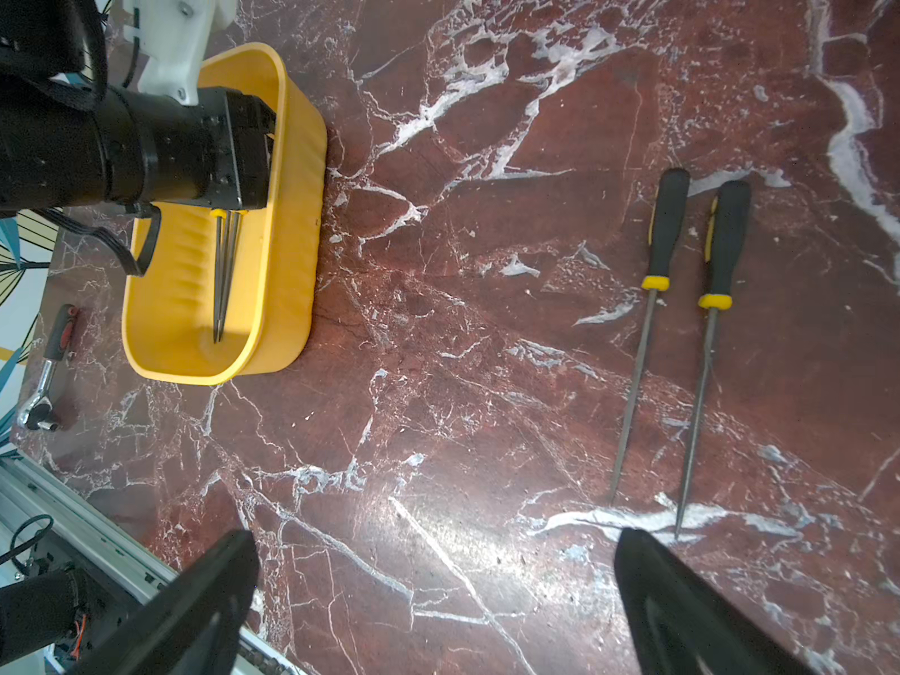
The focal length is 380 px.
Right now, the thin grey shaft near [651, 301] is 7.2 in from the gripper tips.
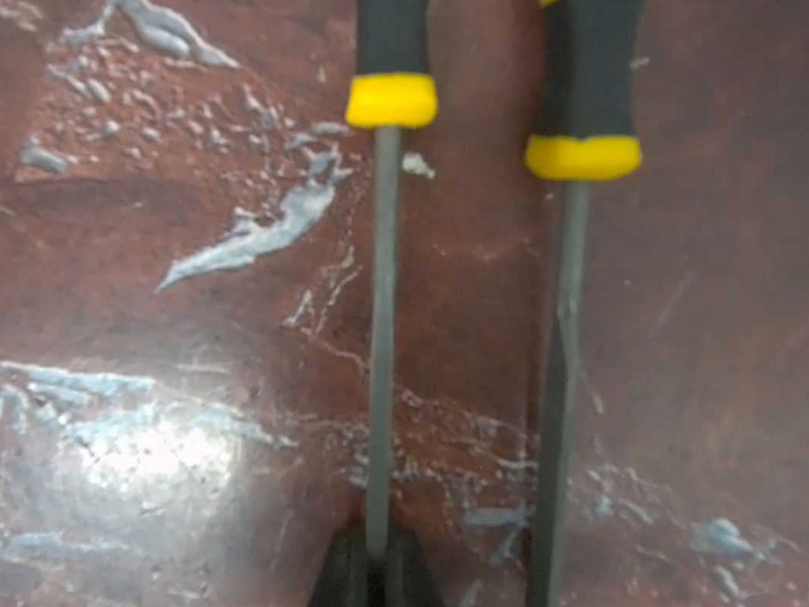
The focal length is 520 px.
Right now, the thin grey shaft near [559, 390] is 1.7 in from the gripper tips.
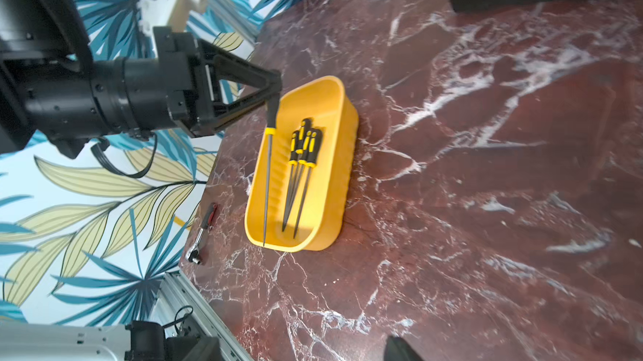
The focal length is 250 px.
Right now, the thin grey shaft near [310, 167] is 13.7 in from the gripper tips.
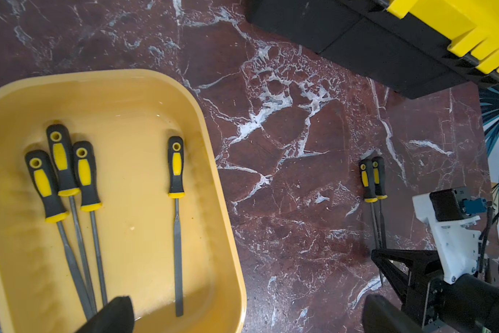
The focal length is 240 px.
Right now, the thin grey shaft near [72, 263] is 8.1 in from the gripper tips.
